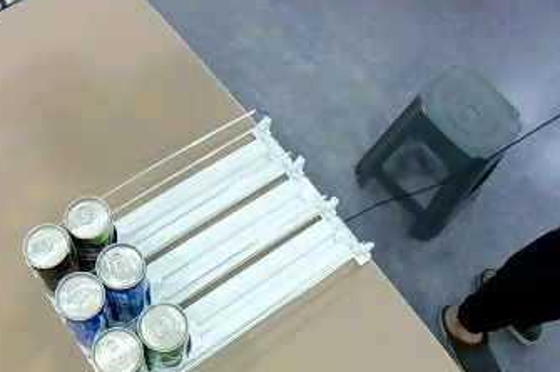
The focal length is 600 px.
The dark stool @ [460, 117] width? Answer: about 28.4 cm
